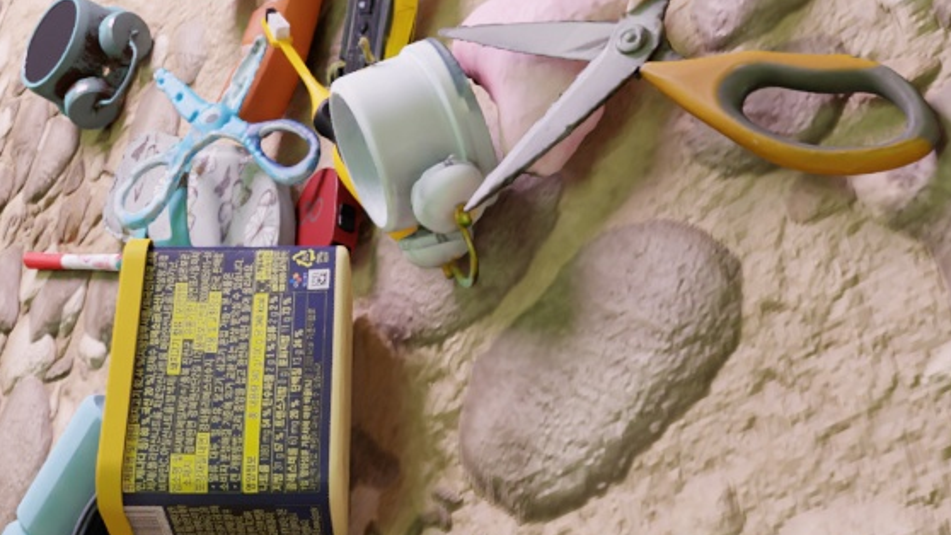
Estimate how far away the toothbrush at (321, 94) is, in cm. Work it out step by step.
Edge pixels: (262, 8), (400, 241)
Physical size parallel to the image plane: about 14.1 cm
Size in the image = sqrt((400 - 262)^2 + (241 - 8)^2) = 271 px
Focal length: about 1560 px
Distance = focal length * physical size / size in the image = 1560 * 14.1 / 271 = 81.2 cm
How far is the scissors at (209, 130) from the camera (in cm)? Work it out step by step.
Edge pixels: (109, 225), (305, 125)
Physical size parallel to the image plane: about 11.9 cm
Size in the image = sqrt((305 - 109)^2 + (225 - 125)^2) = 220 px
Distance = focal length * physical size / size in the image = 1560 * 11.9 / 220 = 84.4 cm
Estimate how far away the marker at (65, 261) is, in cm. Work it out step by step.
Edge pixels: (21, 261), (120, 262)
Physical size parallel to the image plane: about 6.6 cm
Size in the image = sqrt((120 - 21)^2 + (262 - 261)^2) = 99 px
Distance = focal length * physical size / size in the image = 1560 * 6.6 / 99 = 104.0 cm
